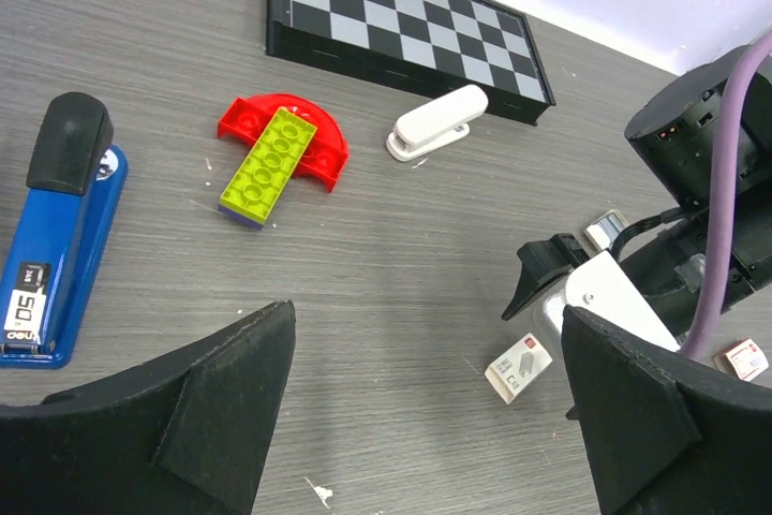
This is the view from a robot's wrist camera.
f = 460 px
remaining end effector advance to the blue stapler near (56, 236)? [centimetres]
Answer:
around 8.0 cm
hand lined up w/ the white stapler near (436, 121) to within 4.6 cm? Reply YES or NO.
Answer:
NO
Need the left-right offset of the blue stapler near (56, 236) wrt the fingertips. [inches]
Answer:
left: 7.6 in
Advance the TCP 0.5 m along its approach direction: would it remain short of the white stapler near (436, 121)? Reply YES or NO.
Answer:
NO
